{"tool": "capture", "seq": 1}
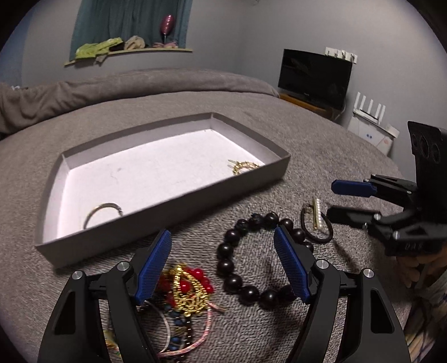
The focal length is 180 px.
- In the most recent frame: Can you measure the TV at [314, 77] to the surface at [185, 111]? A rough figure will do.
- around 135 cm
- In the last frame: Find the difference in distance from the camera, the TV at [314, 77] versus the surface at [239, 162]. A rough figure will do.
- around 93 cm
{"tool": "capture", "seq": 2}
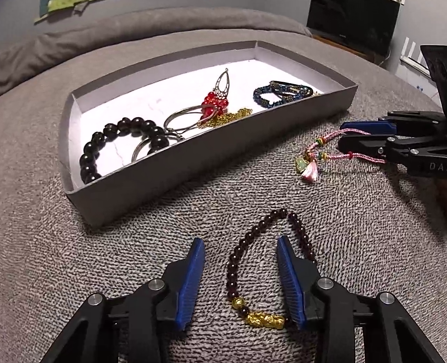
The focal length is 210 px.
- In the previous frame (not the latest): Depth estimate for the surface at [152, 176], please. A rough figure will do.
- around 21 cm
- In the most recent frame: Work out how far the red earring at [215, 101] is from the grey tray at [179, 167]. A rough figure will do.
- around 10 cm
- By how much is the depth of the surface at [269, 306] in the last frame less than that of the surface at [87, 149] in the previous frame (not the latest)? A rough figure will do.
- 12 cm
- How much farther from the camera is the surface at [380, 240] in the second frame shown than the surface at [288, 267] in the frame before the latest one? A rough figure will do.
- 2 cm
